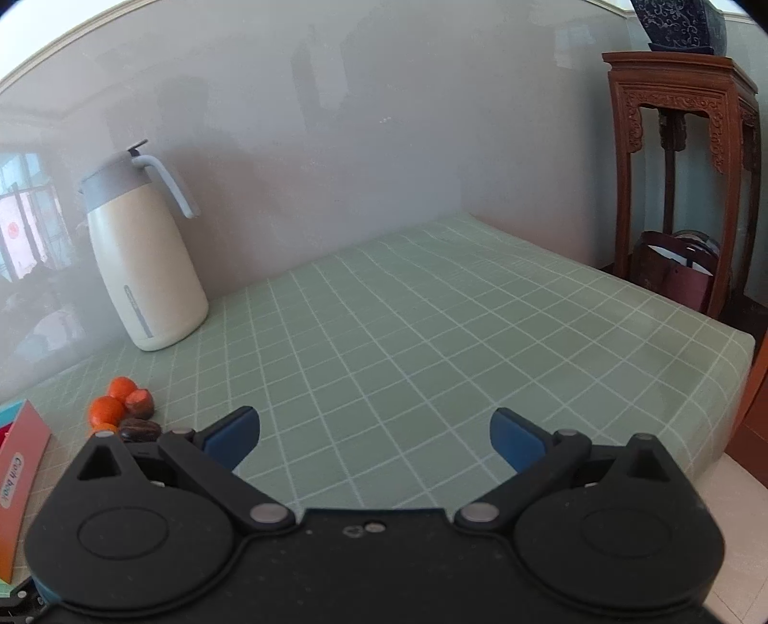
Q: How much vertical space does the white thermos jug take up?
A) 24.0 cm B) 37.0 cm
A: A
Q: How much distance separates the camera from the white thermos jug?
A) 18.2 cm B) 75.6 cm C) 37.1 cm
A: C
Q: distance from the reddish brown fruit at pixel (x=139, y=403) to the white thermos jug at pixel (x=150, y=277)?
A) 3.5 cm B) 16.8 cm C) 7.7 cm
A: B
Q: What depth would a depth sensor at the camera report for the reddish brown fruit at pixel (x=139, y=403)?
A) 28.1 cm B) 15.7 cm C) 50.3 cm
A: A
